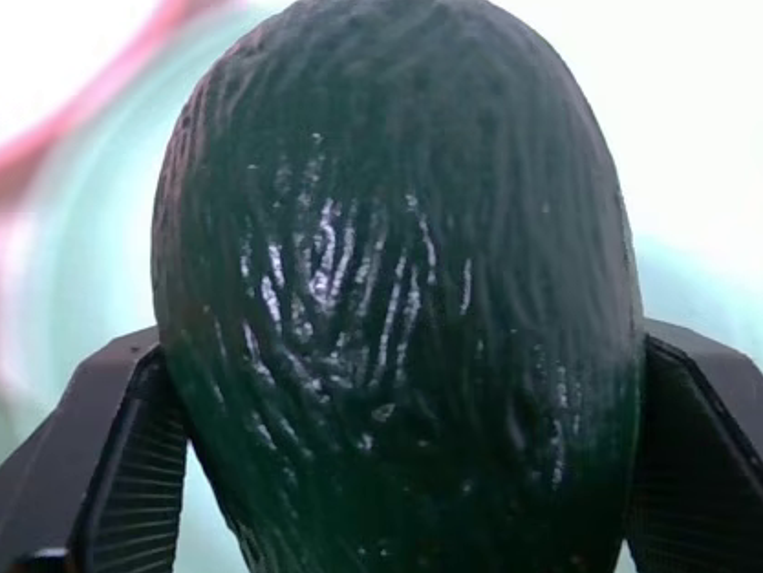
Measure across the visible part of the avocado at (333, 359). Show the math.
Actual size ≈ 4.9 cm
Endpoints: (167, 359), (641, 359)
Size in the image = 641 − 167 = 474 px
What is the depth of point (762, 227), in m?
0.188
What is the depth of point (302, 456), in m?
0.066
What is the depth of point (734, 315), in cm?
17.9
